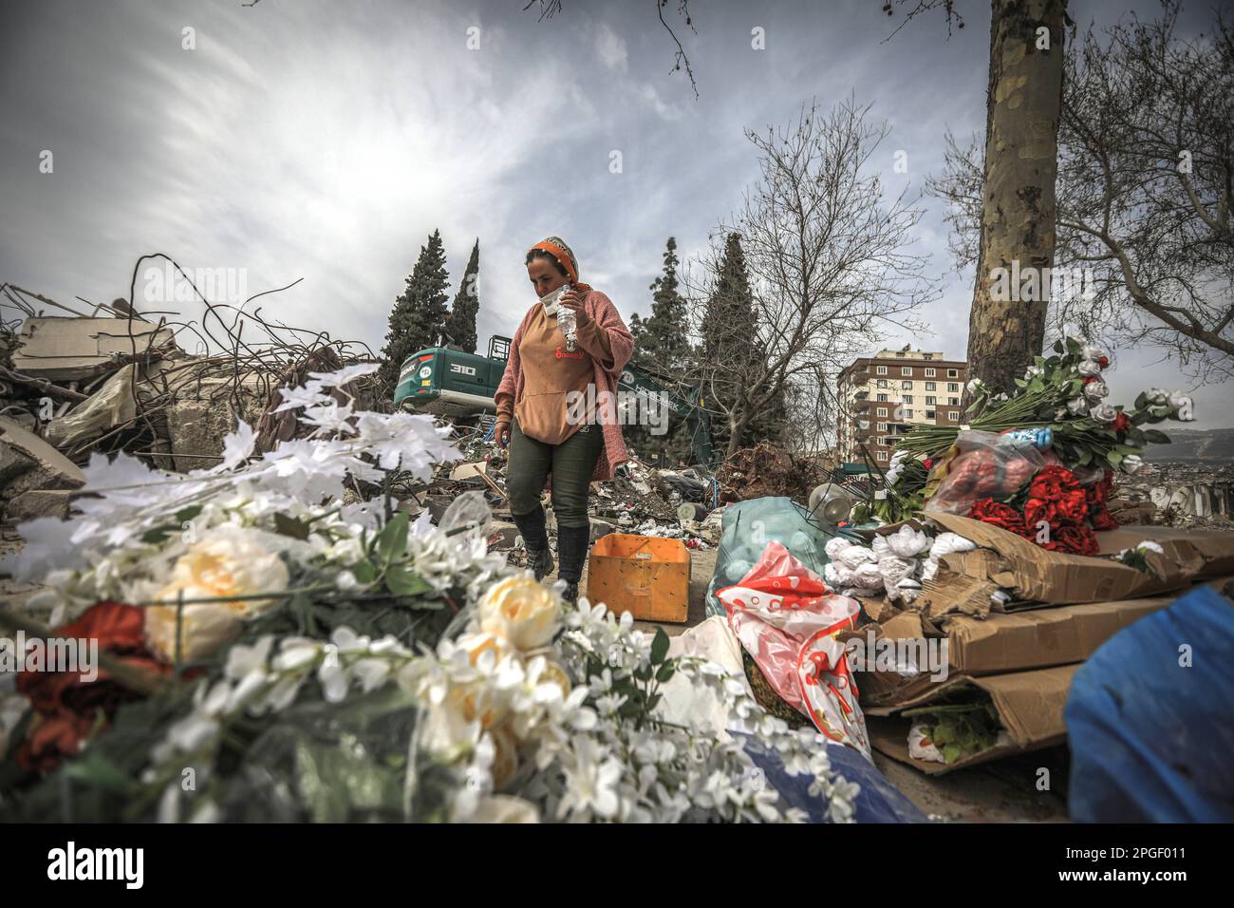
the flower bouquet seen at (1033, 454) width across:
39.0 centimetres
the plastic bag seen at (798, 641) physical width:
27.6 centimetres
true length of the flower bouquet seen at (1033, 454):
75.7 centimetres
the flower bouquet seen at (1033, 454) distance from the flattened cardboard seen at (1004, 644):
51.7 centimetres
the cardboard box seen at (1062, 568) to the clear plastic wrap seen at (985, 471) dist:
29.3 centimetres
